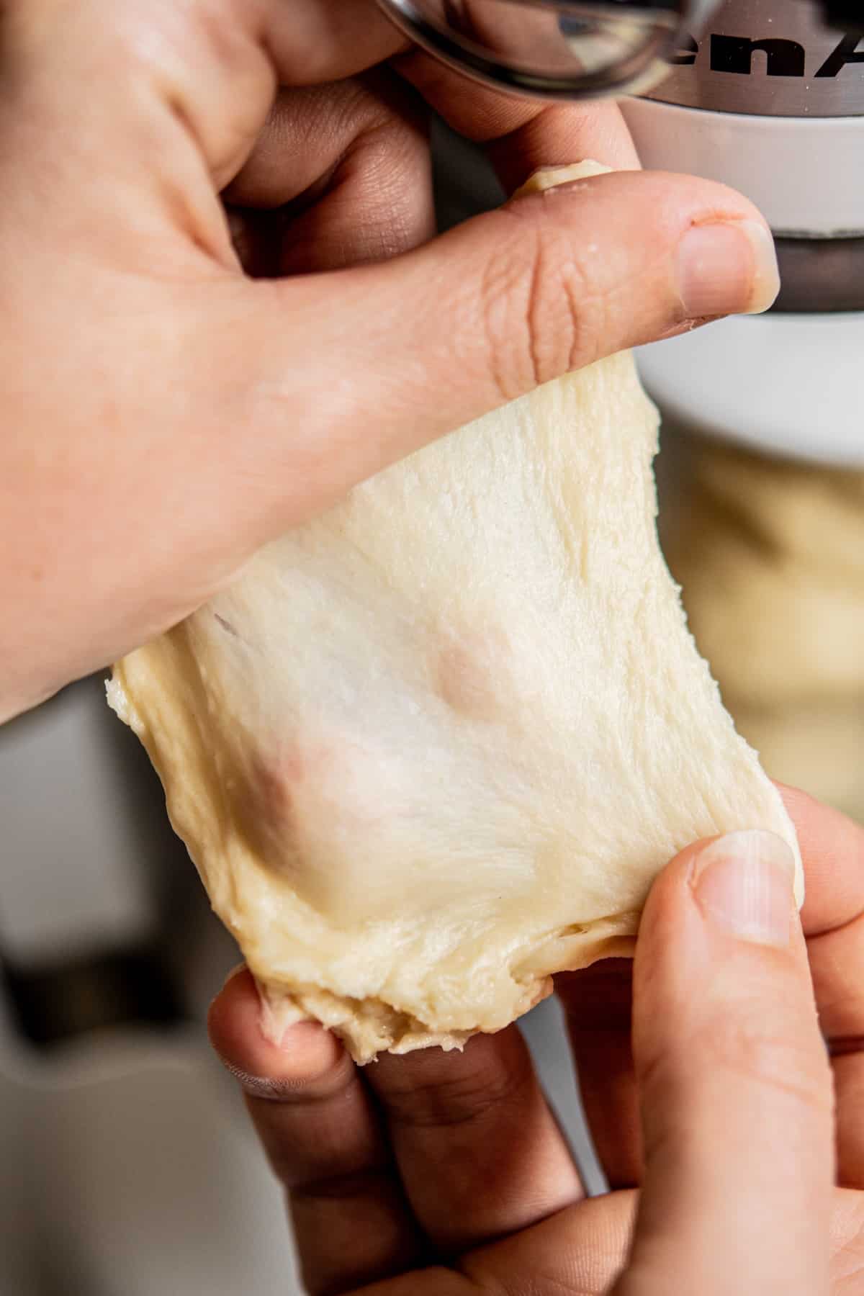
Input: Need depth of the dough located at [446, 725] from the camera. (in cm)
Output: 22.6 centimeters
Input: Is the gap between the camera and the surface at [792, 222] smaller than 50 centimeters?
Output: yep
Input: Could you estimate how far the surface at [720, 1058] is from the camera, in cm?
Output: 19.9 centimeters
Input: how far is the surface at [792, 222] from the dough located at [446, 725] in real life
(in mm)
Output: 81 millimeters
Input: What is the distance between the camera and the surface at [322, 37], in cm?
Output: 20.2 centimeters
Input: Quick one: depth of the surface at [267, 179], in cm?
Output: 24.4 centimeters
